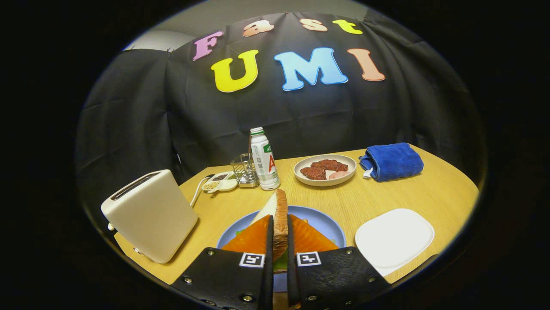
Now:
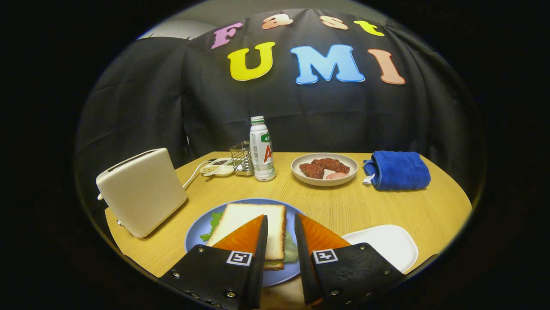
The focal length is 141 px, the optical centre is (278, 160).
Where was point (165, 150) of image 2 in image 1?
[168, 171]
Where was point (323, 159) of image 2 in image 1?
[321, 161]
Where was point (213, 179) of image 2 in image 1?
[217, 195]
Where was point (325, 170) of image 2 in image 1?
[326, 171]
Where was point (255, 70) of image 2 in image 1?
[241, 80]
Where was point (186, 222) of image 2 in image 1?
[205, 242]
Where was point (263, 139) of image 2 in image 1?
[265, 150]
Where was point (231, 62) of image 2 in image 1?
[216, 73]
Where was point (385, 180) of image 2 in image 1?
[383, 172]
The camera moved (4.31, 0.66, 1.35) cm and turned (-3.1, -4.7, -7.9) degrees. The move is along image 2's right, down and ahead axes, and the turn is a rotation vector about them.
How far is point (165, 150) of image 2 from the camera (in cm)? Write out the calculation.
Same point in image 1: (168, 171)
Lens distortion: too large to triangulate
Depth ≈ 25.1 cm
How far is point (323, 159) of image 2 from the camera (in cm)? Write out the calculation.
Same point in image 1: (321, 161)
Lens distortion: small
Corrected for the turn = (321, 161) rotated by (3.1, 4.7, 7.9) degrees = (334, 160)
Shift in x = 334 − 323 = 11 px
Pixels from centre = 334 − 278 = 56 px
Depth = (focal length × move right − pixels from centre × move ahead) / shift = (141 × 4.31 − 56 × 1.35) / 11 = (607.71 − 75.6) / 11 = 532.11 / 11 = 48.4 cm
